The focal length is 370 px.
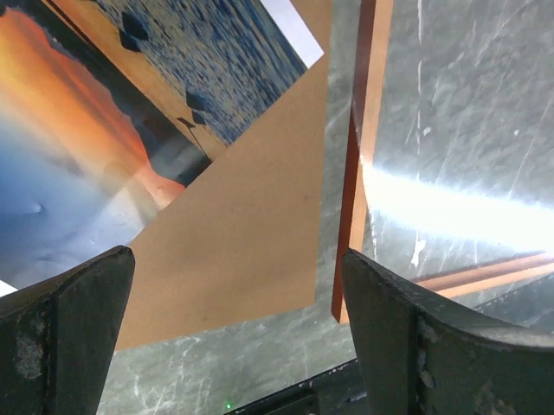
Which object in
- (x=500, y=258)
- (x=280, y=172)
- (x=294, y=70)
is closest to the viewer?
(x=294, y=70)

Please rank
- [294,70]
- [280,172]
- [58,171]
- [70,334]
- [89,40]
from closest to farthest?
[70,334] → [89,40] → [58,171] → [294,70] → [280,172]

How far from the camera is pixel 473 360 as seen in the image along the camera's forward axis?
0.063 meters

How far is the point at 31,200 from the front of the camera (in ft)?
0.792

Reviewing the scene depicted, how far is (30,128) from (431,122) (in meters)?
0.319

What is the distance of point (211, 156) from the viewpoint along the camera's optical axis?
0.907 feet

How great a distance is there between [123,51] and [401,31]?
210 millimetres

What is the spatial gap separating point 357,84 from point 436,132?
0.100 meters

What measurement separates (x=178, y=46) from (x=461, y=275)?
0.389m

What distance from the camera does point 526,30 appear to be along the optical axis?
34.3 cm

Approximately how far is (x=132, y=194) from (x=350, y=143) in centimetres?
18.2

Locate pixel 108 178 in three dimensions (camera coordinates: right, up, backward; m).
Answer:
(-0.119, 0.021, -0.255)

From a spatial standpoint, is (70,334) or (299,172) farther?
(299,172)

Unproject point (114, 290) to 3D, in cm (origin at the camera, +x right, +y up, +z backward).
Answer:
(-5.6, -2.9, -12.5)

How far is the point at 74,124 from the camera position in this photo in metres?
0.234

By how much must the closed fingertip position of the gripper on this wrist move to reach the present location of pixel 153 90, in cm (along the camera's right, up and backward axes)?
(-6.5, 9.7, -9.5)

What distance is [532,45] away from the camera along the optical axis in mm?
352

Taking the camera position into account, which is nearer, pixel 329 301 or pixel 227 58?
pixel 227 58

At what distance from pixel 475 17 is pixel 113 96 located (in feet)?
0.965

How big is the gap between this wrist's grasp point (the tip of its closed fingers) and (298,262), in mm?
207

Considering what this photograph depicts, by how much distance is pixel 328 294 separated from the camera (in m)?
0.387

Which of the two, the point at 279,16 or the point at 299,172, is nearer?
the point at 279,16

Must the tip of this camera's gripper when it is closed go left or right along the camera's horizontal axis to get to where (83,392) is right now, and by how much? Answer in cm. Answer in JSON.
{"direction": "left", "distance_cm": 3.8}

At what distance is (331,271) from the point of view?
0.375 m

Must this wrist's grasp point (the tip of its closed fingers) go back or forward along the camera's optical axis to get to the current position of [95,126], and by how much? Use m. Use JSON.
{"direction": "forward", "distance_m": 0.090}

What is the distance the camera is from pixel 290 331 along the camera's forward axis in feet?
1.277

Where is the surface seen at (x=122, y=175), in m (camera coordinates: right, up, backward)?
(-0.110, 0.023, -0.258)
